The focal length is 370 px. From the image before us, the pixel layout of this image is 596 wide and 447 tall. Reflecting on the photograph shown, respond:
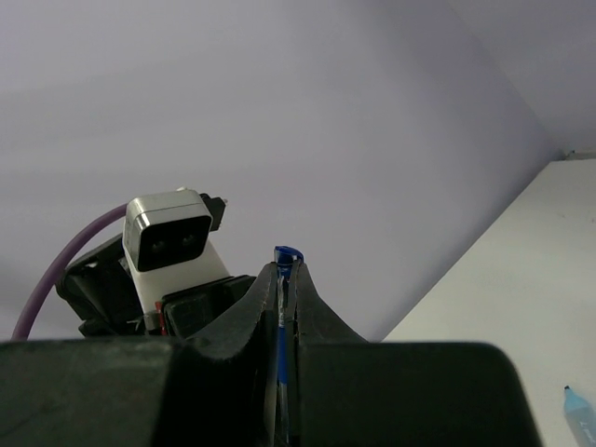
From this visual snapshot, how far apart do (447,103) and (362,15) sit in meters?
0.221

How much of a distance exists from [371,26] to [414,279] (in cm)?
47.2

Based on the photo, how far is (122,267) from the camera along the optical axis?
0.259 meters

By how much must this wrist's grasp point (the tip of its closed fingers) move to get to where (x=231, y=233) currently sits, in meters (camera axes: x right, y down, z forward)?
(-0.116, -0.007, 0.503)

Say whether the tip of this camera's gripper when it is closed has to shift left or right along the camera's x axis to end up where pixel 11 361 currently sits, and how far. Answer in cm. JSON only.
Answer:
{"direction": "left", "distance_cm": 2.1}

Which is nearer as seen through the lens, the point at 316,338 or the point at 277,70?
the point at 316,338

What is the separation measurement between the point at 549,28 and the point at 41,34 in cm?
78.5

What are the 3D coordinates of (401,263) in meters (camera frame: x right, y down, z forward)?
(0.196, 0.071, 0.707)

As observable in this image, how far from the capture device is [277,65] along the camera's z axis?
629mm

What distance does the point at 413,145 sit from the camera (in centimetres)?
68.2

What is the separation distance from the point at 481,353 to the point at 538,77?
0.781 metres

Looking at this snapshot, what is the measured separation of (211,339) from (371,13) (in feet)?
2.309

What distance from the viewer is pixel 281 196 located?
658 millimetres

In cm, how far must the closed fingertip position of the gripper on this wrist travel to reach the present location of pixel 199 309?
7.9

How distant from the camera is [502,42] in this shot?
25.33 inches

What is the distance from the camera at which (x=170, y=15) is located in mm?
591

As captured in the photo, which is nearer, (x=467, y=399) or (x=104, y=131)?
(x=467, y=399)

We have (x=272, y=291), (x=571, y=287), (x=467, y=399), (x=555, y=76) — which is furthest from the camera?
(x=555, y=76)

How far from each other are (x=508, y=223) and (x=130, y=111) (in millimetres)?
683

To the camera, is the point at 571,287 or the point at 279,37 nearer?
the point at 571,287

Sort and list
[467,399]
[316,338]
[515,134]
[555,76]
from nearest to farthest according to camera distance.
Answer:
[467,399] < [316,338] < [555,76] < [515,134]

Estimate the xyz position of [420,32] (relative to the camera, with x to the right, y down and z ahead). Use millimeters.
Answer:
(217, -349, 657)

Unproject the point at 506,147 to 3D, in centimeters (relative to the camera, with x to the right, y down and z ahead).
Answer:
(40.1, -15.2, 70.9)

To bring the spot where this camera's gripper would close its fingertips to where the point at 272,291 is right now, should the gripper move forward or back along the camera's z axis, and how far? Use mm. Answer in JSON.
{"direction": "back", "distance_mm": 36}

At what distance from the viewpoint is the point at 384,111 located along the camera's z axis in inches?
26.20

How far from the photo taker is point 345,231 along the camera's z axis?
68.3 centimetres

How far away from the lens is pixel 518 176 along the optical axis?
2.362 ft
